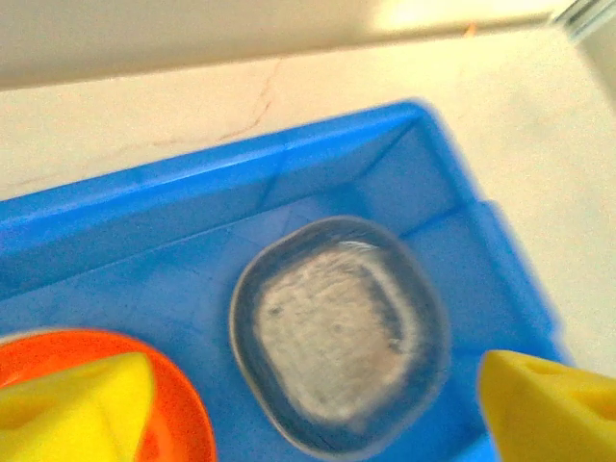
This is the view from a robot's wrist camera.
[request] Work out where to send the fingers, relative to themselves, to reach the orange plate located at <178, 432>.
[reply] Left by 7.4 centimetres, then down by 12.0 centimetres, then forward by 7.0 centimetres
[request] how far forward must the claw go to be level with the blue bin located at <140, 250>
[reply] 14.2 centimetres
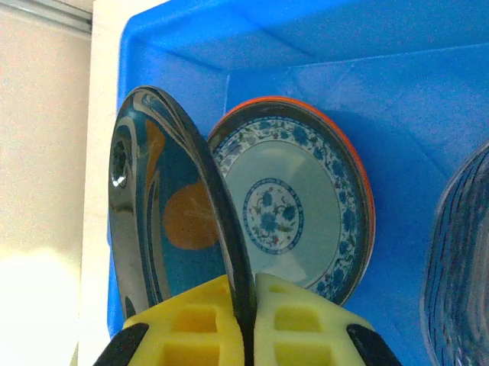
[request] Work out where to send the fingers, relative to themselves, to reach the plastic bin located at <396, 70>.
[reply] Right by 8.5 centimetres, then up by 5.3 centimetres, then forward by 11.2 centimetres
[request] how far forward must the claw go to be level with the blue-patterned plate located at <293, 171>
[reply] 11.0 centimetres
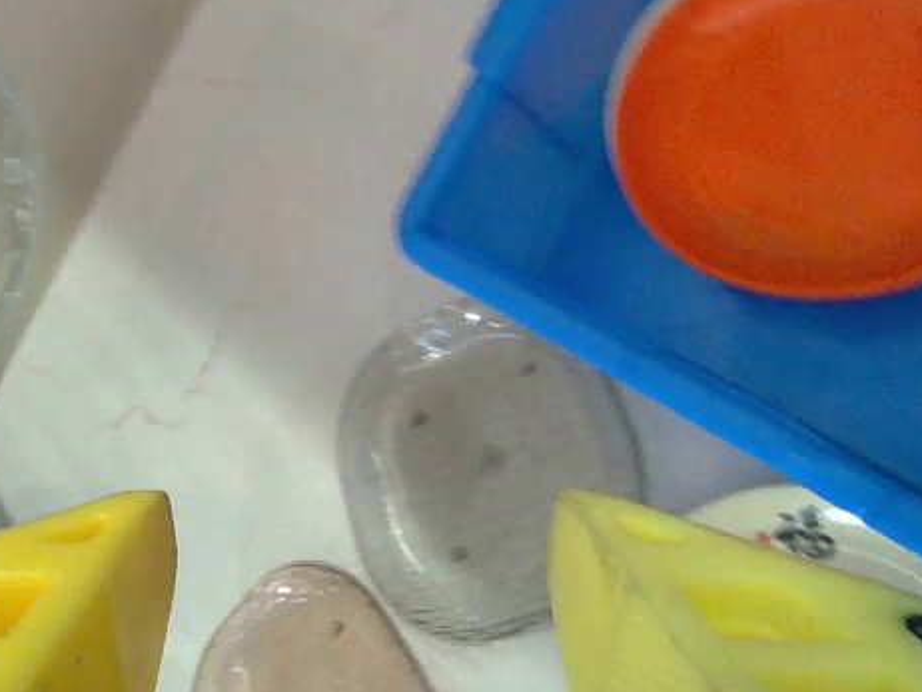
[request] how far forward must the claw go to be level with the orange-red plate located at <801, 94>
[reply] 22.9 centimetres
